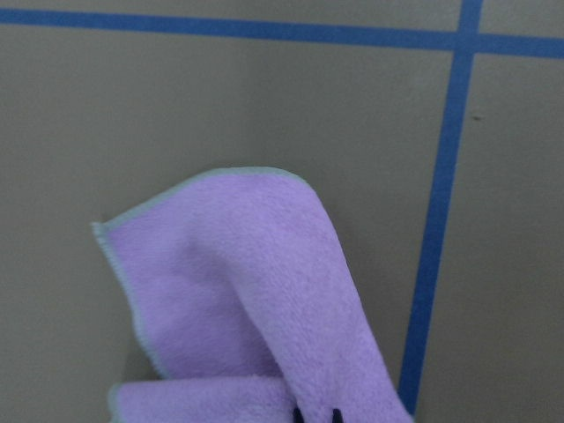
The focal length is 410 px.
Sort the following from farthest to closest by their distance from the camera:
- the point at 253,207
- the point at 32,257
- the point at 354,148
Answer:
the point at 32,257
the point at 354,148
the point at 253,207

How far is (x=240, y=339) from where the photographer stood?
204 mm

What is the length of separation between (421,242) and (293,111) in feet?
0.319

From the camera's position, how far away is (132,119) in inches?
9.53

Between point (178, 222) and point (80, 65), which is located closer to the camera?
point (178, 222)

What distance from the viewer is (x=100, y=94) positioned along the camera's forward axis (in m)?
0.247

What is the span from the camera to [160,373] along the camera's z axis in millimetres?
213

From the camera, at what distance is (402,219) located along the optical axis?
210mm

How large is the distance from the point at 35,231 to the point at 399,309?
0.719 feet

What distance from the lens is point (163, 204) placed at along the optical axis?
0.705 ft

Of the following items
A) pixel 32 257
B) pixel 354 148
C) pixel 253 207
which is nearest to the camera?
pixel 253 207

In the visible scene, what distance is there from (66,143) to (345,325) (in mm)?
197

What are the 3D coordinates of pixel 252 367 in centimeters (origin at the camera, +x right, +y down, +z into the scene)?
(-1.5, 7.9, 20.3)

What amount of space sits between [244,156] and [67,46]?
13.6cm

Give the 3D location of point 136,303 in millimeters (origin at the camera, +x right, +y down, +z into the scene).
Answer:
(-77, 49, 215)

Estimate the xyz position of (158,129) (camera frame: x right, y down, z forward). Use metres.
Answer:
(-0.073, -0.048, 0.239)

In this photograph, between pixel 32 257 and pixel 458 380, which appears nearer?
pixel 458 380

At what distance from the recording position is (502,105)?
20.3 centimetres

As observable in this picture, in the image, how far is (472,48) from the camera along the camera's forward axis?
0.207m

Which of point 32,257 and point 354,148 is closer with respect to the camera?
point 354,148

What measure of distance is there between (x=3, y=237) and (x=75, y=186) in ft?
0.193

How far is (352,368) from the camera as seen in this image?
18.1 centimetres

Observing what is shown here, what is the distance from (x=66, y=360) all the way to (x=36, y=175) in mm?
114
